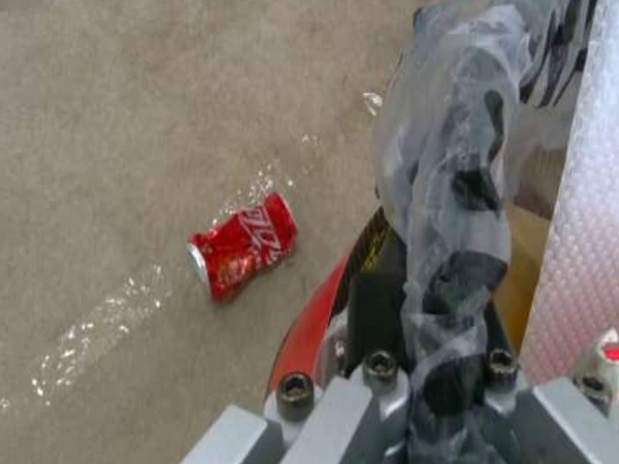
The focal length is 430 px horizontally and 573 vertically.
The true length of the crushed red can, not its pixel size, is 12 centimeters.
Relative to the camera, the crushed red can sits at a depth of 51 centimeters.
